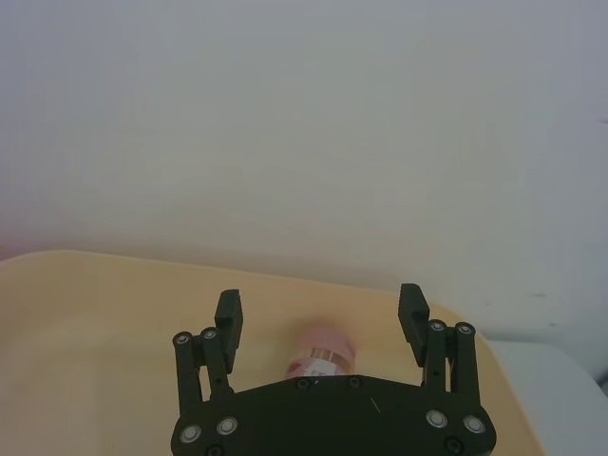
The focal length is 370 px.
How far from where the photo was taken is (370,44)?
0.608 feet

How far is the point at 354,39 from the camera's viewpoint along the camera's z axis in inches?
7.22

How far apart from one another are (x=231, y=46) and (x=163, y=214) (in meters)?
0.119

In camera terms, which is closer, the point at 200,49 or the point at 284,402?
the point at 284,402

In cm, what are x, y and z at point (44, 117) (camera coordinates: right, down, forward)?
(-14.9, -6.3, 21.0)

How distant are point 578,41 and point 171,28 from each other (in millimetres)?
202

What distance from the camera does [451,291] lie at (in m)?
0.290

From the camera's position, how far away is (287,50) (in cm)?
18.7

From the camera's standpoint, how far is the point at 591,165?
0.755 ft

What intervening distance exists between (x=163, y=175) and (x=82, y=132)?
50 mm

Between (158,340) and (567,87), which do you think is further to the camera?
(158,340)

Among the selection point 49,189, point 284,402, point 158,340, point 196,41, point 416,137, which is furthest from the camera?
point 158,340

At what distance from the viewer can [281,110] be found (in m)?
0.206

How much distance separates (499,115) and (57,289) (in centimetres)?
30.1

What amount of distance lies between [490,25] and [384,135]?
7.3 centimetres

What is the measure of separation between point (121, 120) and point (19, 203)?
0.105 metres

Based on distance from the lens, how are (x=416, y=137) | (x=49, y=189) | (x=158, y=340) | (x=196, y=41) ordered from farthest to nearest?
(x=158, y=340), (x=49, y=189), (x=416, y=137), (x=196, y=41)

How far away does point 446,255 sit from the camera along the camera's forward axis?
27.0cm

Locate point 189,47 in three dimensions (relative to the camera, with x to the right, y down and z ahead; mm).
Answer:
(-58, -91, 186)

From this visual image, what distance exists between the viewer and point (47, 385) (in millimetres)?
248

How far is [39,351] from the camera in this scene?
0.260 m

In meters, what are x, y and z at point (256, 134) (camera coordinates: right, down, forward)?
(-0.028, -0.054, 0.214)
